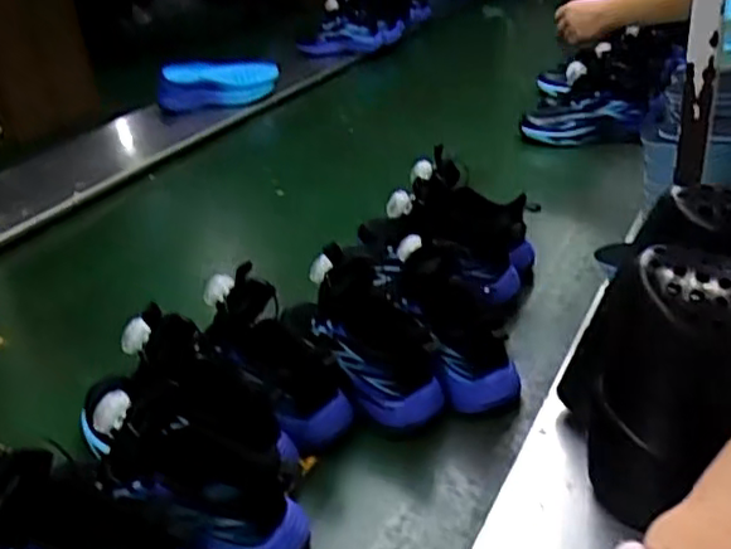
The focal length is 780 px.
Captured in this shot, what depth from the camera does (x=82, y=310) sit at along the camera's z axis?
1.164m

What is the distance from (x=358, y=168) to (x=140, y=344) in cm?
79.6

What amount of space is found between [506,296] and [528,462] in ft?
0.869

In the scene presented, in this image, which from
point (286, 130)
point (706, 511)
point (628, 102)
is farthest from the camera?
point (286, 130)

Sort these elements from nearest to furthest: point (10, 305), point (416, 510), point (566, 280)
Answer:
point (416, 510) → point (566, 280) → point (10, 305)

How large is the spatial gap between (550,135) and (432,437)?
2.450 feet

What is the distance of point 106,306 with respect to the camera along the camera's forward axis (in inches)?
46.64

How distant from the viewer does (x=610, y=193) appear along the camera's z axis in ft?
4.127

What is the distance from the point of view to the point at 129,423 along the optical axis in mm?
513

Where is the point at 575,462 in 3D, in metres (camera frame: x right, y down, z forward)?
(0.164, 0.147, 0.608)

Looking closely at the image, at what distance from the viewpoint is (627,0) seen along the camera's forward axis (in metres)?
1.188

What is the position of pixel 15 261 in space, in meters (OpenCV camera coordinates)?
(-0.496, -0.019, 1.105)

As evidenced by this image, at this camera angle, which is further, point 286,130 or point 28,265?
point 286,130

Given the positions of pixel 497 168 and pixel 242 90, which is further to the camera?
pixel 242 90

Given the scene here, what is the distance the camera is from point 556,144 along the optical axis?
1292 mm

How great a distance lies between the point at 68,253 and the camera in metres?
1.156

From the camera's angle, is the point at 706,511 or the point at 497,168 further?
the point at 497,168

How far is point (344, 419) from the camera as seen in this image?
0.652 metres

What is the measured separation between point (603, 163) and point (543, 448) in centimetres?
75.5

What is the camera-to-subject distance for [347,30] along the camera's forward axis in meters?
1.716

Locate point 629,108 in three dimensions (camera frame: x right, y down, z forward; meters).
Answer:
(0.431, -0.271, 1.273)

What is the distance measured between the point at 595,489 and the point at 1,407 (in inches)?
31.87

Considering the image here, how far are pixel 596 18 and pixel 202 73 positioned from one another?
694 millimetres
